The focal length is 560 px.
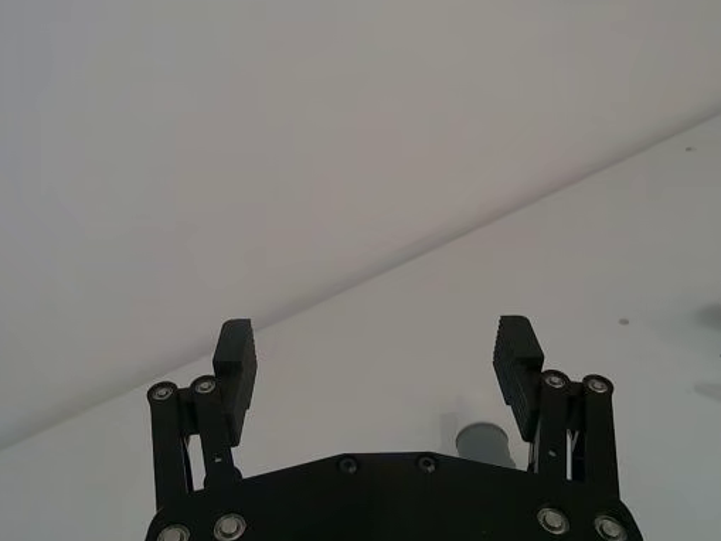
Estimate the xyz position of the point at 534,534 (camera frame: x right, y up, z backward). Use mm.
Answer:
(29, -44, -93)

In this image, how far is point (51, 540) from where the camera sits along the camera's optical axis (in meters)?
0.256

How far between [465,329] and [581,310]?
0.079 m

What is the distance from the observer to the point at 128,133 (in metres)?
0.311

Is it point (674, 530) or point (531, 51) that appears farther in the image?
point (531, 51)

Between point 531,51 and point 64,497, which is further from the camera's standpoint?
point 531,51

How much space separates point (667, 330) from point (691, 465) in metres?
0.105

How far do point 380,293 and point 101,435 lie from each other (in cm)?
20.3

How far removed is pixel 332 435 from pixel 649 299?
0.756ft

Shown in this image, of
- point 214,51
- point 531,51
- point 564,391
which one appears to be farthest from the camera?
point 531,51

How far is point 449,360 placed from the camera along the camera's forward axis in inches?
13.37

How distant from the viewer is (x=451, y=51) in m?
0.407

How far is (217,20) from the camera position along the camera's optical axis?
1.026 ft

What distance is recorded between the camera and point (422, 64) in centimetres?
39.8

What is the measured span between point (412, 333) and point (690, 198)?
29.6cm

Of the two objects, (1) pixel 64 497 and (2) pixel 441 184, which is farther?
(2) pixel 441 184

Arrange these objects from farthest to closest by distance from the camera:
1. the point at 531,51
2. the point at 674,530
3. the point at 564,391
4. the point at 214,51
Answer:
the point at 531,51
the point at 214,51
the point at 674,530
the point at 564,391

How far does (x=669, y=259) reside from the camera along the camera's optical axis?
1.335 ft

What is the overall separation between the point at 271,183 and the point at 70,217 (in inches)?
4.86

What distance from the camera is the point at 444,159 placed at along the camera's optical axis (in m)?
0.445

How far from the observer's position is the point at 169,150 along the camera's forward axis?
0.327 meters

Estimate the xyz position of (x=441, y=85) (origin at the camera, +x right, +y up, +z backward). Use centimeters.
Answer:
(6.0, 13.7, -41.4)

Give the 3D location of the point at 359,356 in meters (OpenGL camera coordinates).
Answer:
(-0.001, -0.054, -0.351)
